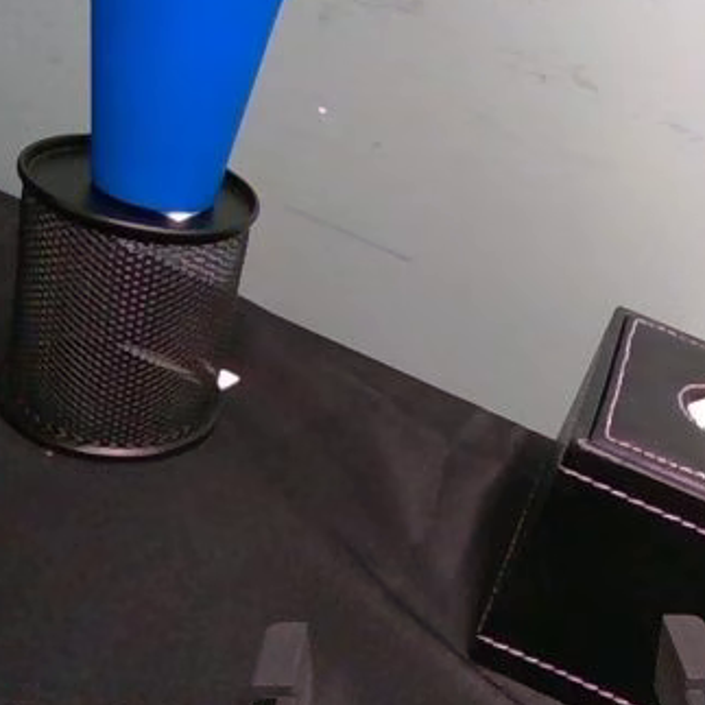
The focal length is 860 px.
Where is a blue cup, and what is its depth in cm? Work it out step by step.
Pixel: (184, 14)
Endpoints: (92, 50), (247, 102)
Size in the image = sqrt((247 - 92)^2 + (102 - 50)^2) = 163 px
True size ≈ 5.1 cm
Depth = focal length * true size / size in the image = 860 * 5.1 / 163 = 26.9 cm
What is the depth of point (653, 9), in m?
0.59
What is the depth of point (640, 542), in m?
0.26
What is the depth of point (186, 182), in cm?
29.5
